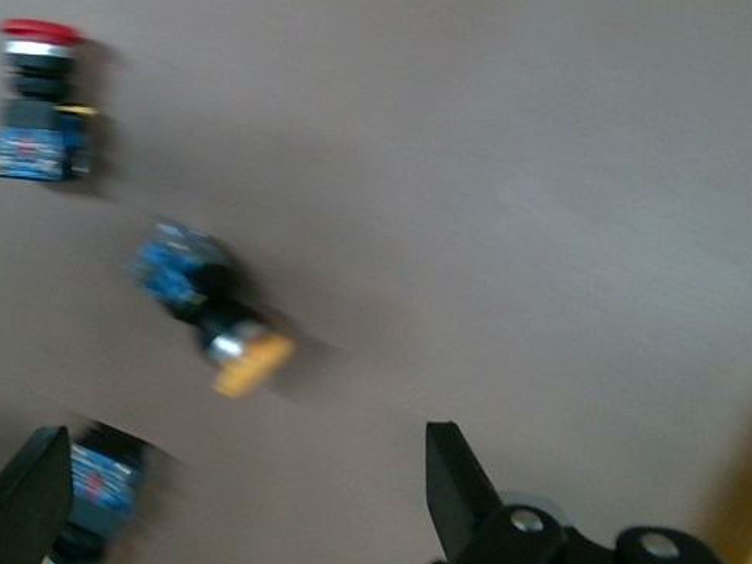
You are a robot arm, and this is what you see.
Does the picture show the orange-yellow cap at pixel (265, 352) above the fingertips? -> yes
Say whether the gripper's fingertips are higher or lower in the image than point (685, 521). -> higher
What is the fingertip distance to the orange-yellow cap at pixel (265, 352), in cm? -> 10.1
